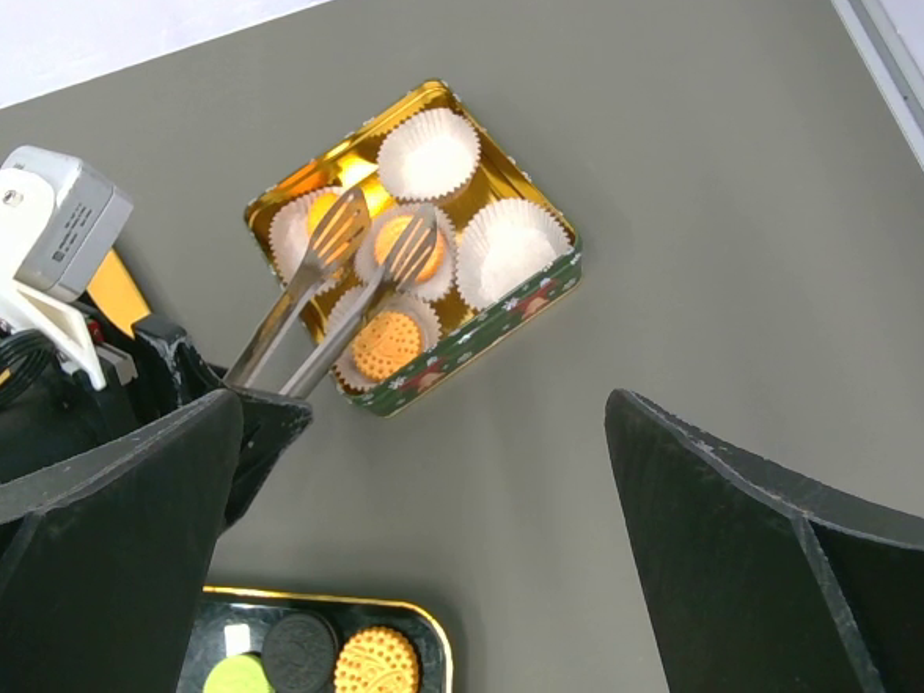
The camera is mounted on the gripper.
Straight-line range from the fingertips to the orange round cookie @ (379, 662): 25.8 cm.
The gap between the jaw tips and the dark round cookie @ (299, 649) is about 27.4 cm.
